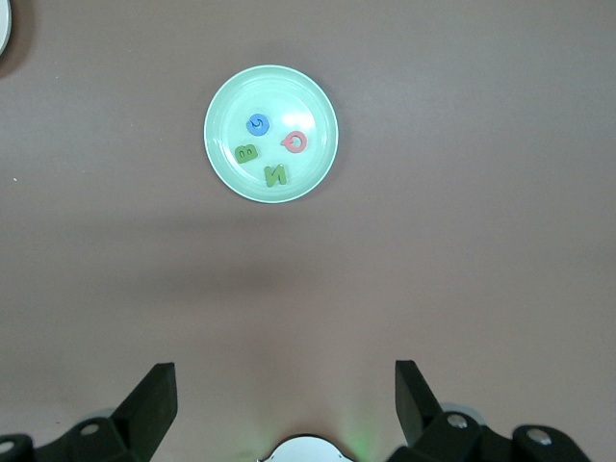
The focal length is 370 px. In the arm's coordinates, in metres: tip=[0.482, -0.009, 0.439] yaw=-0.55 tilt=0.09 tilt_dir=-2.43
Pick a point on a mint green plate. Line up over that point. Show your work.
Mint green plate: pixel (264, 168)
Going straight down, the gripper lands at: (308, 214)
Gap right in the picture ≈ -0.067 m
Gap up in the picture ≈ 0.074 m
Picture right, in the arm's axes = (cos(yaw), sin(yaw)) = (cos(-0.55), sin(-0.55)) = (0.853, -0.523)
Picture up, in the arm's axes = (-sin(yaw), cos(yaw)) = (0.523, 0.853)
Move = gap right · picture right + gap up · picture up = -0.067 · (0.853, -0.523) + 0.074 · (0.523, 0.853) = (-0.018, 0.098) m
Target = tip + move = (0.482, -0.009) + (-0.018, 0.098) = (0.464, 0.089) m
Length of the move = √((-0.018)² + 0.098²) = 0.100 m
Already lined up (within 0.02 m)? 0.100 ≥ 0.02, so no
